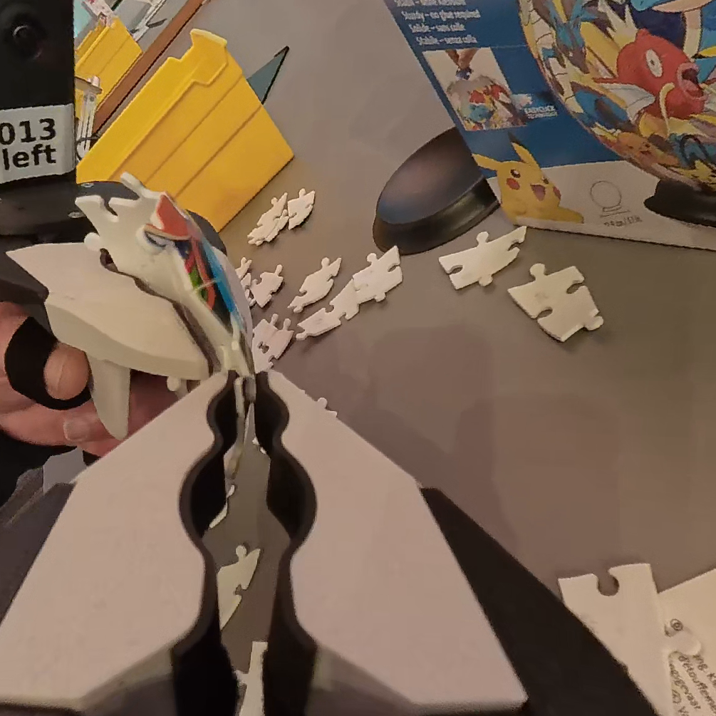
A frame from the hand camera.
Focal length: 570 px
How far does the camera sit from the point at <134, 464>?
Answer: 9.2 cm
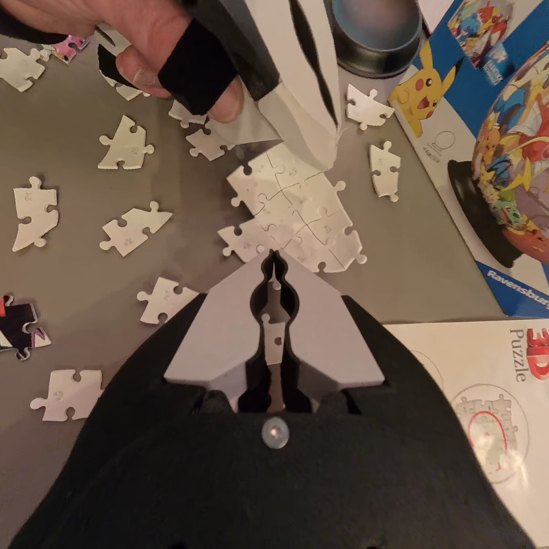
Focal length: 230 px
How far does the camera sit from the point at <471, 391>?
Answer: 16.2 cm
